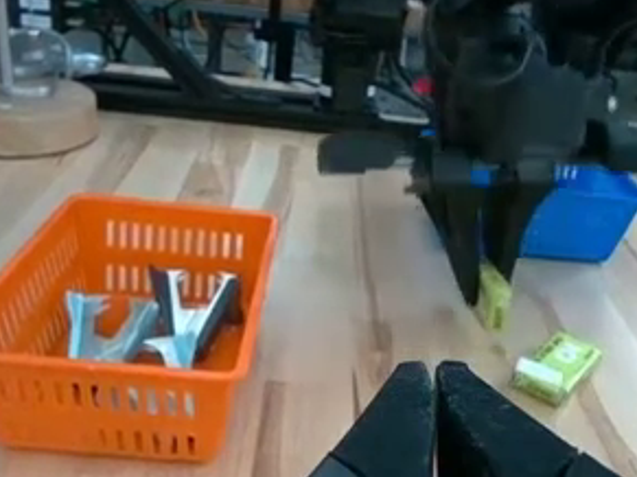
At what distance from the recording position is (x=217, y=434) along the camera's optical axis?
292 mm

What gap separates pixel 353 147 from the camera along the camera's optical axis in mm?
371

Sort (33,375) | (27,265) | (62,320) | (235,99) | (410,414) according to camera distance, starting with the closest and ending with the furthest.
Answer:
(410,414) → (33,375) → (27,265) → (62,320) → (235,99)

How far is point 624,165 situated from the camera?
0.40 metres

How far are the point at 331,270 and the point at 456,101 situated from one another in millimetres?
149

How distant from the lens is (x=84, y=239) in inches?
15.67

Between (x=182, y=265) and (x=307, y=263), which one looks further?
(x=307, y=263)

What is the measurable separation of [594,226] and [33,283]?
0.36 meters

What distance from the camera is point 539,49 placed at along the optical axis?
0.34 m

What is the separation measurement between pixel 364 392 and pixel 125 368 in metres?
0.13

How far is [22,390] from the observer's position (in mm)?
283

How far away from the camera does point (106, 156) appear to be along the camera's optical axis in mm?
615

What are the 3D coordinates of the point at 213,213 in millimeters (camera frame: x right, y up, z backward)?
(-56, 13, -395)

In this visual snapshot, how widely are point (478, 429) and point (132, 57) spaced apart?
77.6 cm

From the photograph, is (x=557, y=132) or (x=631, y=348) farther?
(x=631, y=348)

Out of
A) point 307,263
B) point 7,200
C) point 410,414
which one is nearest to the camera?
point 410,414

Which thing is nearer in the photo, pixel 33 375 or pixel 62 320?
pixel 33 375

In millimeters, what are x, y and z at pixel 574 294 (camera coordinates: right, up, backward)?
(174, -38, -467)

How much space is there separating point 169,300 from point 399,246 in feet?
0.69

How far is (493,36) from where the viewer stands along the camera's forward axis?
1.162ft

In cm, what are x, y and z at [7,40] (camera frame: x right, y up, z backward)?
(-25.7, 16.4, -62.7)

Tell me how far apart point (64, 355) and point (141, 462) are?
0.09m

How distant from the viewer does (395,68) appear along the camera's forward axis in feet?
2.39
